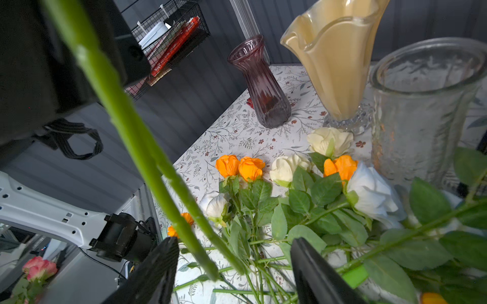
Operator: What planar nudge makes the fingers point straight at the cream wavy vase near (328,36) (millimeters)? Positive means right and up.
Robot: (121, 111)
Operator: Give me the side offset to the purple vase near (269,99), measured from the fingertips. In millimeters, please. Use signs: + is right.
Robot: 83
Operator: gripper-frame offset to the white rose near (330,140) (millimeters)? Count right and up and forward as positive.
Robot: (181, -48, 242)
